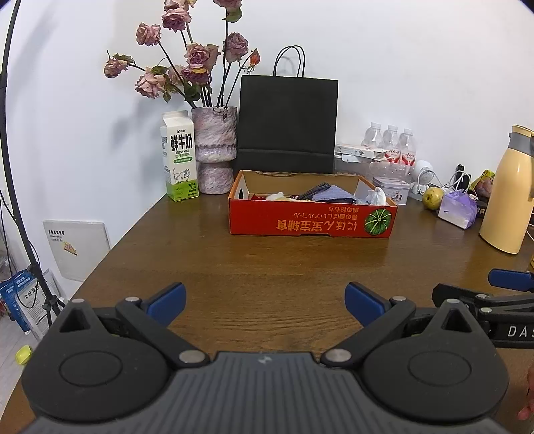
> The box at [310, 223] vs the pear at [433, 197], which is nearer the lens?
The box.
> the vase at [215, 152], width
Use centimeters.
Approx. 10.7cm.
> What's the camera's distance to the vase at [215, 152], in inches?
Approx. 24.1in.
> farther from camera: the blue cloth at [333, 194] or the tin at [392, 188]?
The tin.
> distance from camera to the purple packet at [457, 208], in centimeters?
Approx. 52.0cm.
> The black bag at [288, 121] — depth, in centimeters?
Approx. 59.5cm.
